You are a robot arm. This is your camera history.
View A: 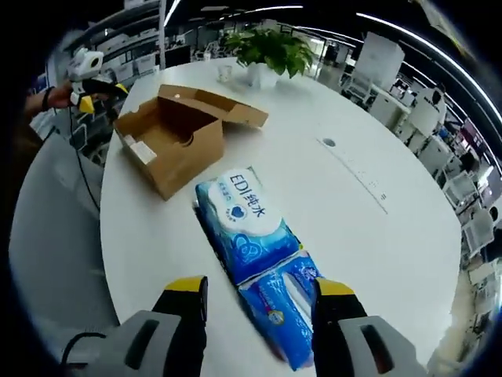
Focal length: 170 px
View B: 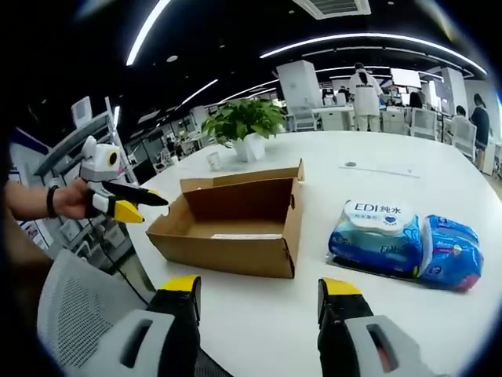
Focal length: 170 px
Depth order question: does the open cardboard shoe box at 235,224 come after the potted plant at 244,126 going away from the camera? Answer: no
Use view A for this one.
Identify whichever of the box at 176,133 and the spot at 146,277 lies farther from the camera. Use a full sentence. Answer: Between the box at 176,133 and the spot at 146,277, the more distant from the lens is the box at 176,133.
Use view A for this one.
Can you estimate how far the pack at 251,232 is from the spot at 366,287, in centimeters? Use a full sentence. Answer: The 3D distance between the spot at 366,287 and the pack at 251,232 comes to 22.6 cm.
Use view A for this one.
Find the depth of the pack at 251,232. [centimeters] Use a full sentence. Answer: The distance from the camera to the pack at 251,232 is 18.2 cm.
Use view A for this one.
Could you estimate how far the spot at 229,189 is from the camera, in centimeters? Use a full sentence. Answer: The photo places the spot at 229,189 at a depth of 21.3 cm.
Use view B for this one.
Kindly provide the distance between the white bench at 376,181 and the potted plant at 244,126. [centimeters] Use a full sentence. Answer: The white bench at 376,181 and the potted plant at 244,126 sit about 50.9 cm from each other.
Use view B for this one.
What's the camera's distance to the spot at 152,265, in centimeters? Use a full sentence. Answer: The distance from the camera to the spot at 152,265 is 32.2 cm.
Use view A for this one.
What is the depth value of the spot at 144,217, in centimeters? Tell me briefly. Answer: The depth of the spot at 144,217 is 24.3 cm.
